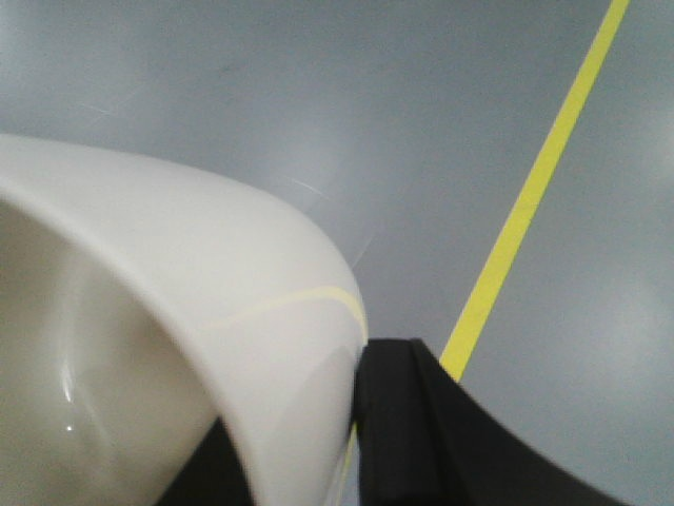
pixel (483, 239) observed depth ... 1.29 metres
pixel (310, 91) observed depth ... 1.68 metres
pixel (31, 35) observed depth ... 1.98 metres
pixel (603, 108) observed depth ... 1.55 metres
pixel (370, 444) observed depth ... 0.09 metres
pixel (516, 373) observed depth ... 1.09 metres
